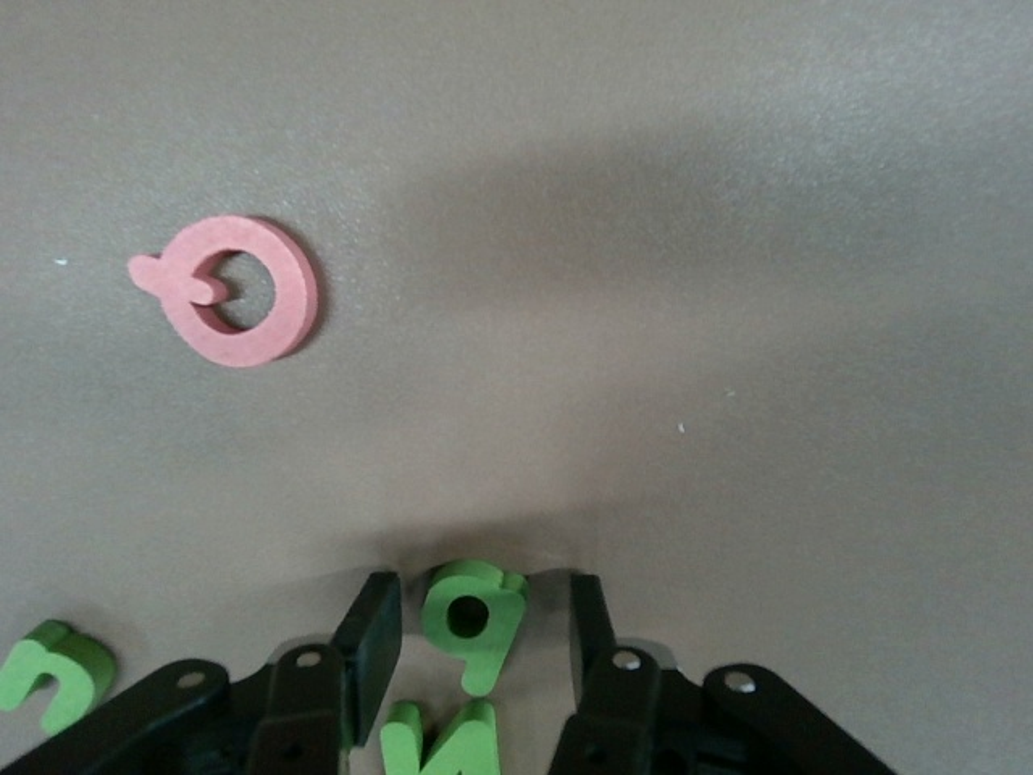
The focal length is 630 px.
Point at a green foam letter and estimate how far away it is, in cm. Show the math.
Position in the image: (475, 604)
Opposite edges: (423, 608), (513, 641)
Apparent size = sqrt((513 - 423)**2 + (641 - 608)**2) = 96 px
Actual size ~ 2.4 cm
Distance = focal length * actual size / apparent size = 630 * 2.4 / 96 = 15.8 cm
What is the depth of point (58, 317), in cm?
14.3
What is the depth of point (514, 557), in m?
0.158
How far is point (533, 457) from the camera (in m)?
0.151
